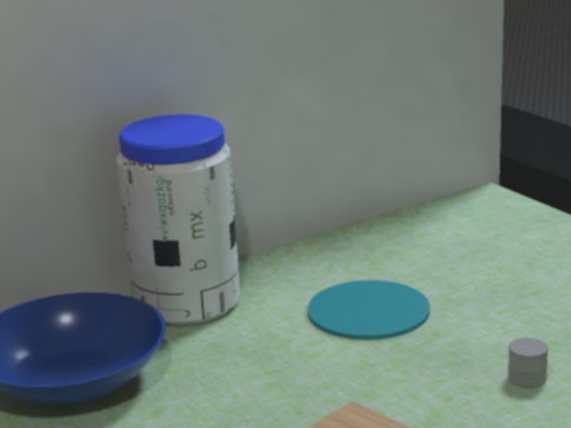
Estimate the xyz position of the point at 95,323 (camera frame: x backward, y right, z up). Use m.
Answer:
(-0.876, -0.142, -0.082)

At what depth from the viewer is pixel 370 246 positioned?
1024 millimetres

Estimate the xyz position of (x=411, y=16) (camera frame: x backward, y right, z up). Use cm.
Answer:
(-103.9, 11.1, 17.4)

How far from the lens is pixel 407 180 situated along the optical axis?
109.5cm

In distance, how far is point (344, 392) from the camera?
2.620 ft

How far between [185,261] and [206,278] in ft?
0.08

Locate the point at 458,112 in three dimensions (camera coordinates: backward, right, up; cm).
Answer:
(-110.3, 16.2, 9.5)

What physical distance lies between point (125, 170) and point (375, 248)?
257mm

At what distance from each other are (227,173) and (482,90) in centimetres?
33.8

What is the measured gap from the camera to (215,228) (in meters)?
0.88

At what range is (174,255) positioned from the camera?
2.863ft

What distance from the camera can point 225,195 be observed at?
88.0 centimetres

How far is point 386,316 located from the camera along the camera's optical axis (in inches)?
35.07

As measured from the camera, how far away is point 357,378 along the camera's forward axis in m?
0.81

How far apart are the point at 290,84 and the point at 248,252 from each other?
14.9 cm

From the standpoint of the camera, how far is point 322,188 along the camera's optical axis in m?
1.04
